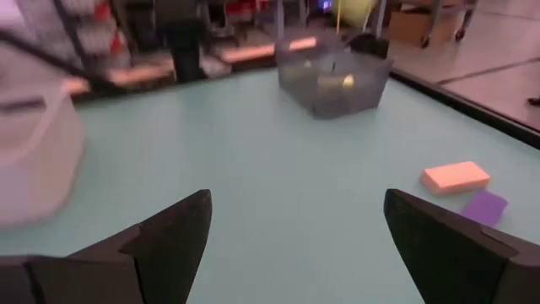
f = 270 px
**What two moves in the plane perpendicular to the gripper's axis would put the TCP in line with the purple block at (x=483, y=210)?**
Right 188 millimetres, down 83 millimetres.

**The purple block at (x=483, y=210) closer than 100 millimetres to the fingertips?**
No.

